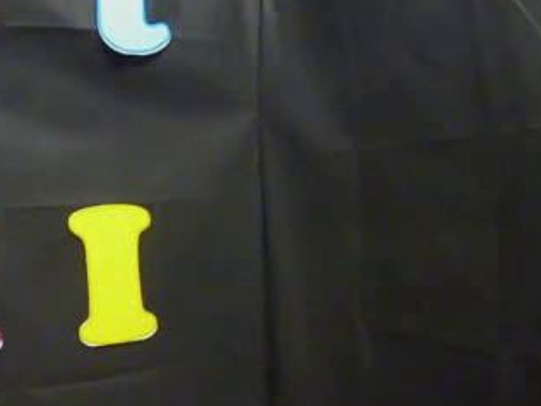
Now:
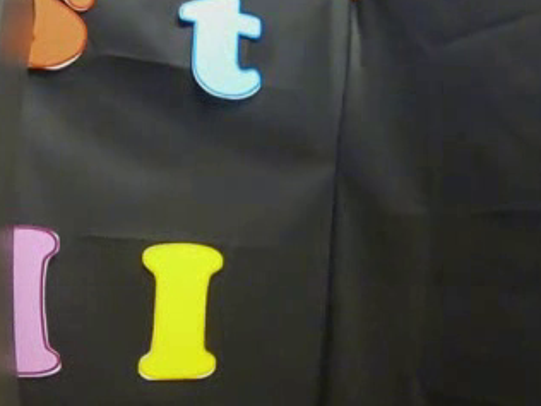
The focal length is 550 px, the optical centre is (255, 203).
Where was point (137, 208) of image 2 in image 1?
[59, 174]
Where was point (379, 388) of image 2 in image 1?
[325, 333]
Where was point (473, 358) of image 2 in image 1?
[412, 296]
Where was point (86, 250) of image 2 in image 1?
[11, 223]
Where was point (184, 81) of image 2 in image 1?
[92, 43]
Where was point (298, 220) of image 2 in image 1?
[223, 171]
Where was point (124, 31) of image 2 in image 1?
[26, 1]
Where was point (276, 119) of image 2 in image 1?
[191, 70]
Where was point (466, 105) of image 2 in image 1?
[378, 40]
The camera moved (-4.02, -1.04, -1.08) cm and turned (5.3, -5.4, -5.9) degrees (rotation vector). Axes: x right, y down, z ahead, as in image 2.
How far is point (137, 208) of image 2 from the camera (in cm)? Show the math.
In image 1: (59, 174)
Lens distortion: too large to triangulate
Depth ≈ 91.6 cm
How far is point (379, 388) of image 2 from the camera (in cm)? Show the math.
In image 1: (325, 333)
Lens distortion: too large to triangulate
Depth ≈ 88.6 cm
